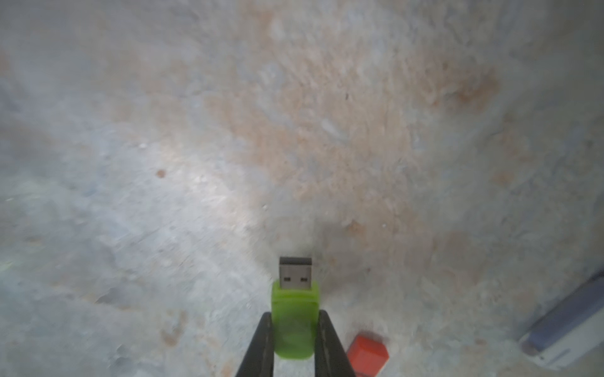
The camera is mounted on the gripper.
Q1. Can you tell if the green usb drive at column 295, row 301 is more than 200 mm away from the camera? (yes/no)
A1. No.

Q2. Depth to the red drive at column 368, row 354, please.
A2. Approximately 111 mm.

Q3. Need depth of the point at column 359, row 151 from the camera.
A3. Approximately 85 mm.

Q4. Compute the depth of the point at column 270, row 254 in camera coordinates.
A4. Approximately 104 mm.

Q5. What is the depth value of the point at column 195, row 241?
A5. Approximately 104 mm.

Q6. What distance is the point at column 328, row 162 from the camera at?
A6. Approximately 88 mm.

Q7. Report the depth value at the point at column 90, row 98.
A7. Approximately 86 mm.

